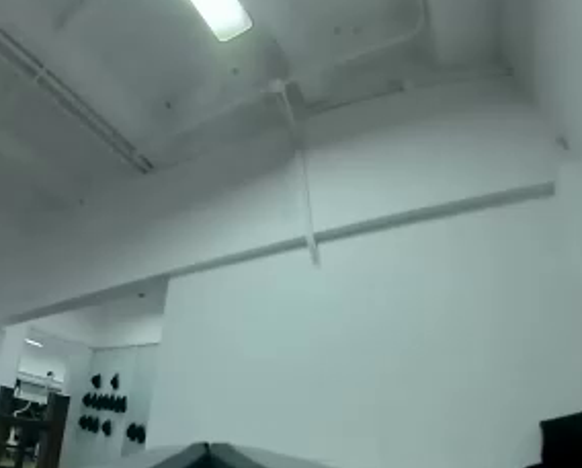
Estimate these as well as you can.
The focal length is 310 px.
Of the pair pixel (388, 74) and pixel (222, 337), the one farther out is pixel (388, 74).
